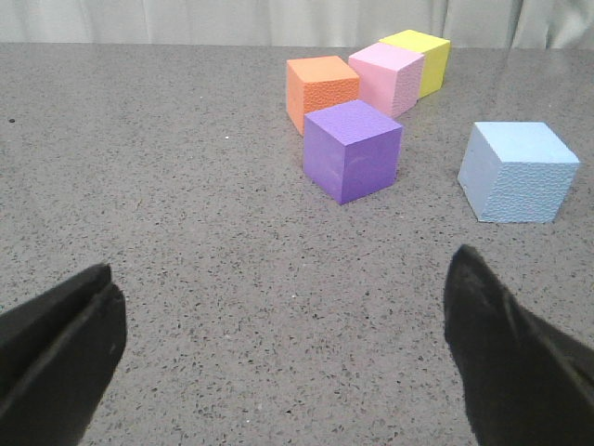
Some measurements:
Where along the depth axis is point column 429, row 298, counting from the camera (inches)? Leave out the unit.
12.1
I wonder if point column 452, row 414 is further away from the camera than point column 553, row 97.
No.
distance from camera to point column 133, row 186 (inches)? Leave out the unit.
15.9
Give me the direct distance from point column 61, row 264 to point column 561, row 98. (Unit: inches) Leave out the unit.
22.5
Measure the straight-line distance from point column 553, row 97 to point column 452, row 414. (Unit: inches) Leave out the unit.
18.3
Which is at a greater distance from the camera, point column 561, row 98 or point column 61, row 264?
point column 561, row 98
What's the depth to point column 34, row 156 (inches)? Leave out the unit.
17.4
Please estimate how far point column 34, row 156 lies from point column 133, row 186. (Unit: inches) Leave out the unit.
4.6
